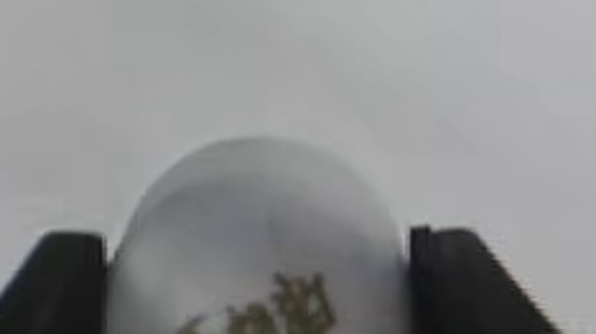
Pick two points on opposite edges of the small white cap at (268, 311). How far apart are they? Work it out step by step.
Real size ≈ 2.5 cm
Edge pixels: (108, 311), (408, 311)
Apparent size = 408 - 108 = 300 px
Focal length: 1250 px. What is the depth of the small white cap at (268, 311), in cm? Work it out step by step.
Depth = focal length · real size / apparent size = 1250 · 2.5 / 300 = 10.4 cm
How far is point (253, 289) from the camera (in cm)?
9.8
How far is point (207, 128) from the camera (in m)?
0.361
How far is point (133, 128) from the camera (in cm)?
35.1
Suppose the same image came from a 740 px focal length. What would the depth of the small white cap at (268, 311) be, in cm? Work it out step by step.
Depth = focal length · real size / apparent size = 740 · 2.5 / 300 = 6.2 cm
